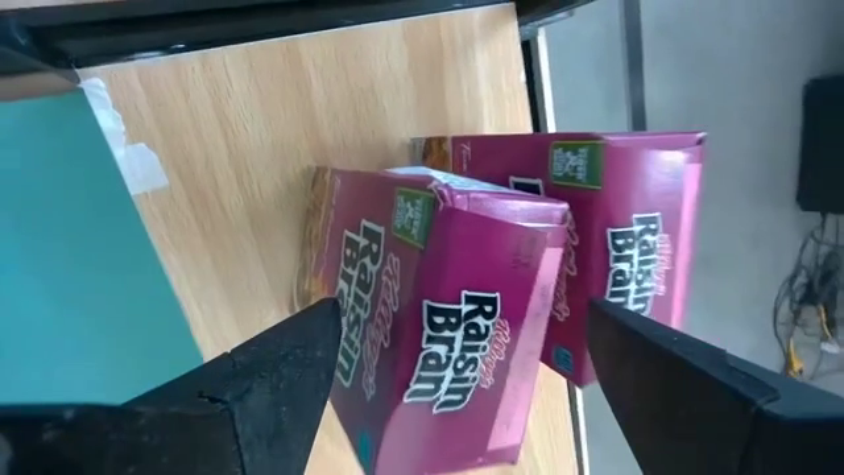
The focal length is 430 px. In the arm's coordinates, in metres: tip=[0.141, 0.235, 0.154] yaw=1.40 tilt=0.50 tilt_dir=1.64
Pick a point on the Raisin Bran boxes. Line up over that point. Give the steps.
Raisin Bran boxes: pixel (495, 310)
Spot straight below the gripper: (465, 316)
Offset right in the picture ≈ 0.001 m
Offset up in the picture ≈ 0.006 m
Picture right, in the arm's axes = (cos(yaw), sin(yaw)) = (cos(1.40), sin(1.40)) = (0.170, 0.985)
Picture up, in the arm's axes = (-sin(yaw), cos(yaw)) = (-0.985, 0.170)
Move = offset right × picture right + offset up × picture up = 0.001 × (0.170, 0.985) + 0.006 × (-0.985, 0.170) = (-0.006, 0.002) m
New position = tip + move = (0.141, 0.235) + (-0.006, 0.002) = (0.135, 0.237) m
Length of the move = √((-0.006)² + 0.002²) = 0.006 m
Already lined up (within 0.02 m)? 0.006 < 0.02, so yes
